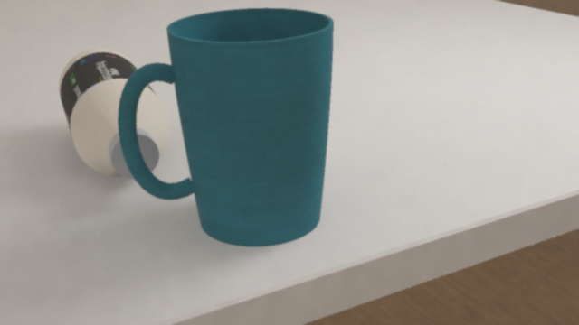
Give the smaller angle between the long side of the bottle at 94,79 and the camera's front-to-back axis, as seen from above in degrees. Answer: Approximately 20°
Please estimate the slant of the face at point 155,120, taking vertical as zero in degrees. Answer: Approximately 23°
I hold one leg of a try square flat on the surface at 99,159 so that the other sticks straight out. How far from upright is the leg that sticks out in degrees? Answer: Approximately 66°
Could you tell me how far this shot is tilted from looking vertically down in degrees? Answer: Approximately 67°
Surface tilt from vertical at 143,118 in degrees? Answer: Approximately 42°
